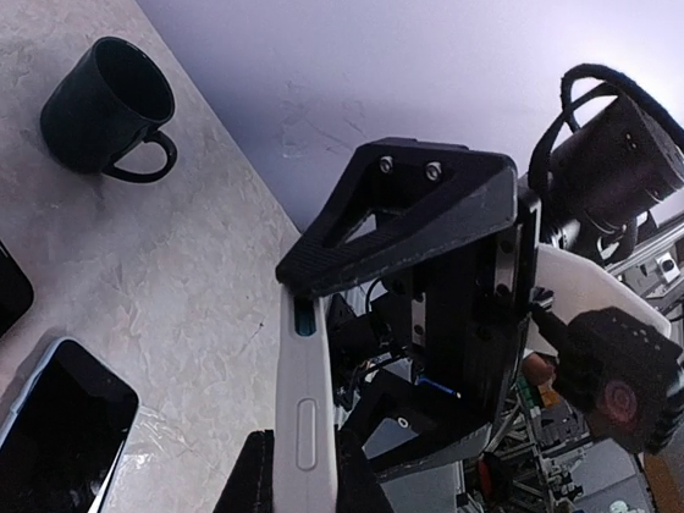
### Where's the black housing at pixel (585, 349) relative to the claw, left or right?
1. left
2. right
2

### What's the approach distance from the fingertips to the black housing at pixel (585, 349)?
3cm

